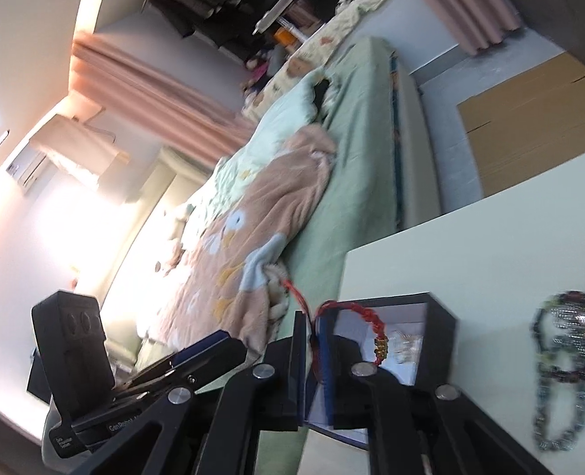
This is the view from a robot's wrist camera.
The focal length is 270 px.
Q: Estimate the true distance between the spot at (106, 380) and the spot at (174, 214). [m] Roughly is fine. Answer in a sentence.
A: The straight-line distance between the spot at (106, 380) and the spot at (174, 214) is 1.6 m.
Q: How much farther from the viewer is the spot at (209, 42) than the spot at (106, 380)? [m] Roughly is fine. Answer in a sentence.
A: How much farther the spot at (209, 42) is than the spot at (106, 380) from the camera: 2.0 m.
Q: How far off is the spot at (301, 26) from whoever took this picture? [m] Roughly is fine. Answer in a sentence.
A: The spot at (301, 26) lies at roughly 1.9 m from the camera.
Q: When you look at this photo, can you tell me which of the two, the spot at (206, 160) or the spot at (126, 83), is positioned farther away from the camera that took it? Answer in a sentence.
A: Of the spot at (206, 160) and the spot at (126, 83), the one with the larger depth is the spot at (206, 160).
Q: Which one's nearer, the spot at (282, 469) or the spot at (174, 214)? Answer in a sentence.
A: Between the spot at (282, 469) and the spot at (174, 214), the lens is nearest to the spot at (282, 469).
